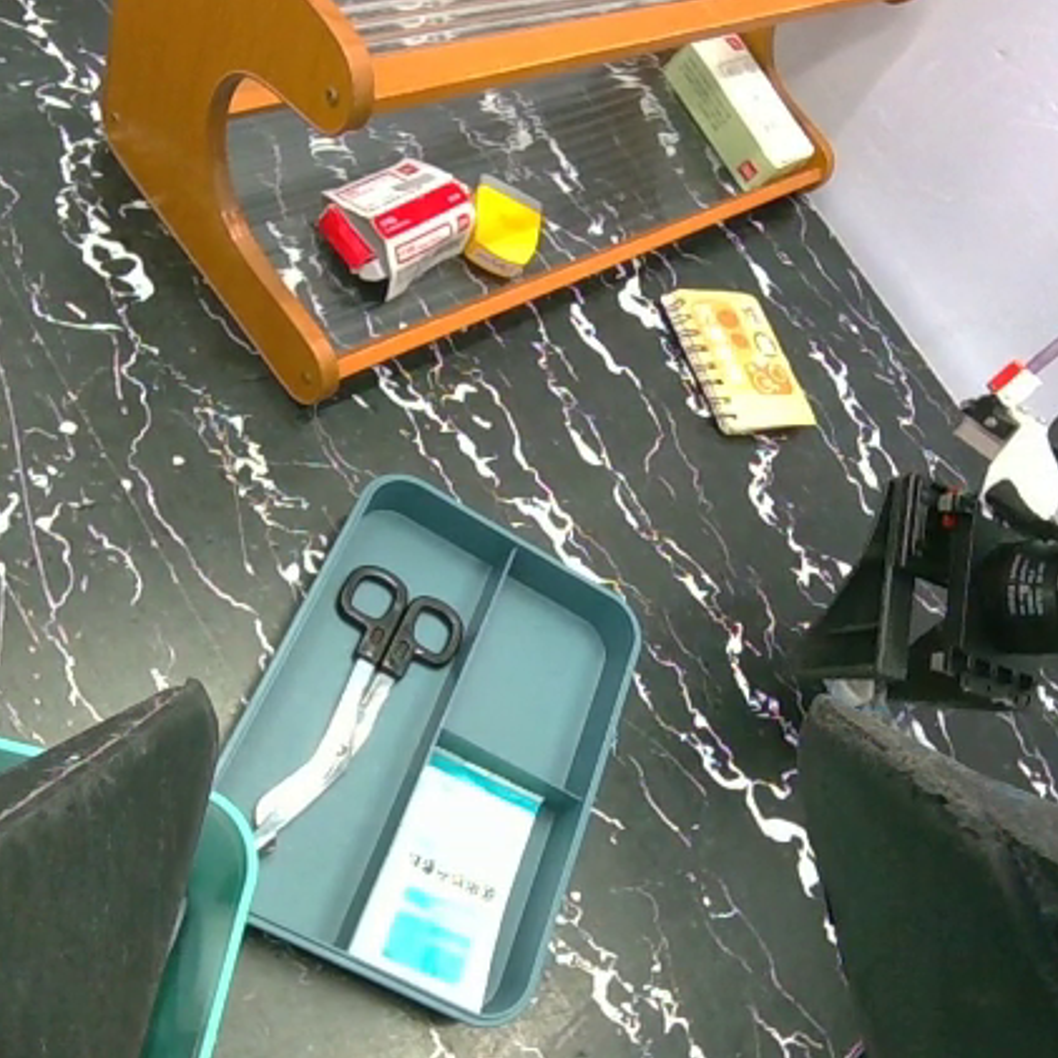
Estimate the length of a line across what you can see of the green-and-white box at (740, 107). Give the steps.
Actual size: about 6.0 cm
Opposite edges: (705, 132), (771, 86)
Size in the image = sqrt((771 - 705)^2 + (132 - 86)^2) = 80 px
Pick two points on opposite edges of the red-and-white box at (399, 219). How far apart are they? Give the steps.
Actual size: about 5.8 cm
Opposite edges: (370, 176), (431, 265)
Size in the image = sqrt((431 - 370)^2 + (265 - 176)^2) = 108 px
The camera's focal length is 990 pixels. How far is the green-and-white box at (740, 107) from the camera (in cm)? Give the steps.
Depth = focal length * actual size / size in the image = 990 * 6.0 / 80 = 74.2 cm
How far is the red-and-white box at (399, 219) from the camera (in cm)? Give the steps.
Depth = focal length * actual size / size in the image = 990 * 5.8 / 108 = 53.2 cm
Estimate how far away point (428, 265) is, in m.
0.550
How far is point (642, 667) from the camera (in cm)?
52.2
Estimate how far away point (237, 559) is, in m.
0.448
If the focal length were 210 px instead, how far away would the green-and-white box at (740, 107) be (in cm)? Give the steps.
Depth = focal length * actual size / size in the image = 210 * 6.0 / 80 = 15.8 cm
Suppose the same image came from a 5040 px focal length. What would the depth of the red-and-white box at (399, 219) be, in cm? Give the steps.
Depth = focal length * actual size / size in the image = 5040 * 5.8 / 108 = 270.7 cm
